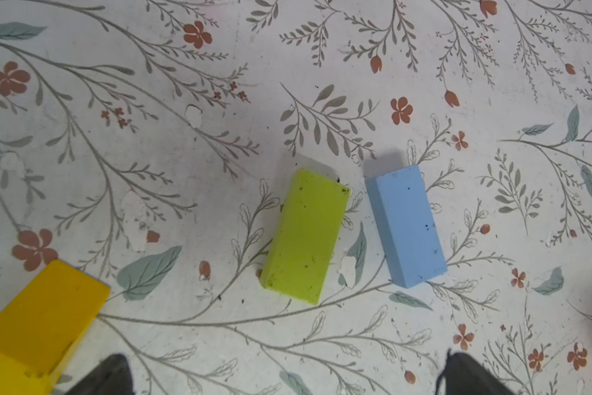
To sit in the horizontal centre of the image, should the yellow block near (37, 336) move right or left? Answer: right
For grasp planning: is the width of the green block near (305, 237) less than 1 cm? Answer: no
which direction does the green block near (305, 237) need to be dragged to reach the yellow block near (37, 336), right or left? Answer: left
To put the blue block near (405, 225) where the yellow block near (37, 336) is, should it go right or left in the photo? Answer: left
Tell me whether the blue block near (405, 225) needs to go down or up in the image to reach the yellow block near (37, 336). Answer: down
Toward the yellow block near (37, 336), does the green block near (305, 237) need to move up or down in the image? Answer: down
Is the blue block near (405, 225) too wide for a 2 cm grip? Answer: yes
